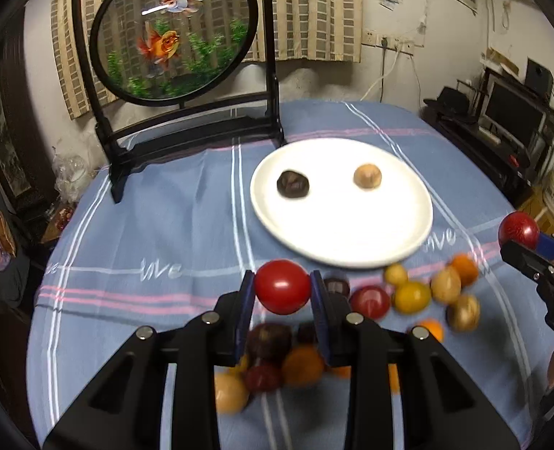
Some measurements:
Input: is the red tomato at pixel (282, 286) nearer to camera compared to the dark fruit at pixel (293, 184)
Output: yes
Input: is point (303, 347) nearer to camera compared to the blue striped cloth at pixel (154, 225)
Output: yes
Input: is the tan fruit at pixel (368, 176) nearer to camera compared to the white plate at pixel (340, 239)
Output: no
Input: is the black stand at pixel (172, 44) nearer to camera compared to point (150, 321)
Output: no
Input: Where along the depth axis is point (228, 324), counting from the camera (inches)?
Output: It's about 3.1 in away.
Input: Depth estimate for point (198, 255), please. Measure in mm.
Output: That's 262 mm.
